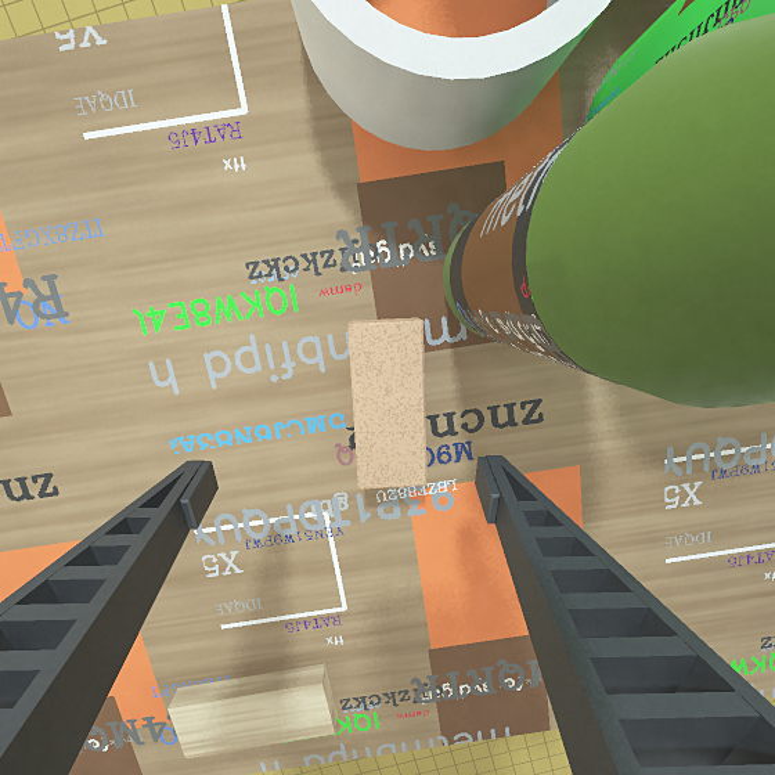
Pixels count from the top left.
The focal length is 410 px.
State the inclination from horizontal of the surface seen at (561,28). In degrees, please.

0

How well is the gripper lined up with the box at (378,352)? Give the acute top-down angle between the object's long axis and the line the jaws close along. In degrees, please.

88

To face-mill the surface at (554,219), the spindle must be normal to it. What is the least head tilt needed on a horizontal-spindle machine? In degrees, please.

0

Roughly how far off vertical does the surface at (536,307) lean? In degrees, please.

1

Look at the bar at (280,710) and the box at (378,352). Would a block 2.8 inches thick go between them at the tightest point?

Yes.

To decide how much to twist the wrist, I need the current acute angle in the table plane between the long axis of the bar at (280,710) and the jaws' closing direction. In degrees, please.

9

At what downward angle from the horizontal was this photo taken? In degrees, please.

78

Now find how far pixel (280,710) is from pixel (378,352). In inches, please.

6.7

